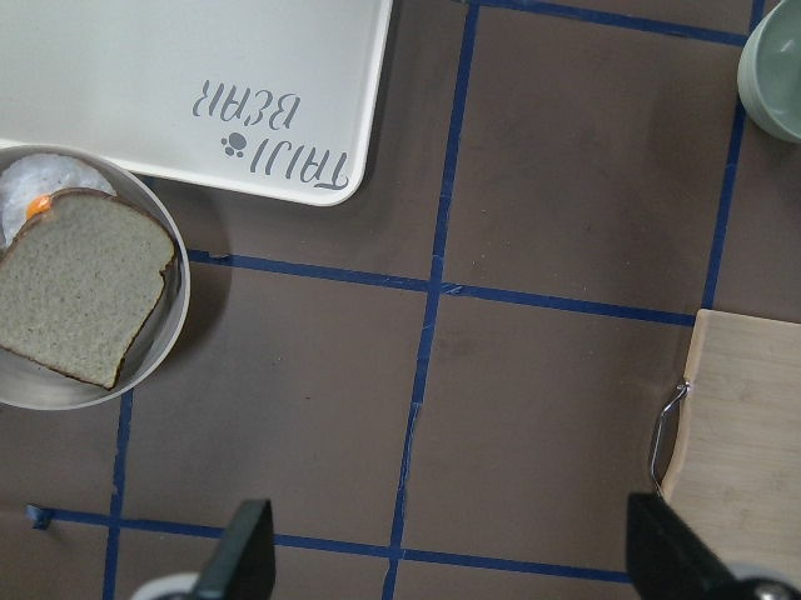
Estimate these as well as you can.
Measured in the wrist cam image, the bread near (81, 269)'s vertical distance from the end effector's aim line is 5.1 centimetres up.
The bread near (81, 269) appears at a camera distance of 40.8 centimetres.
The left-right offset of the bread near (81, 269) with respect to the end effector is 23.8 centimetres left.
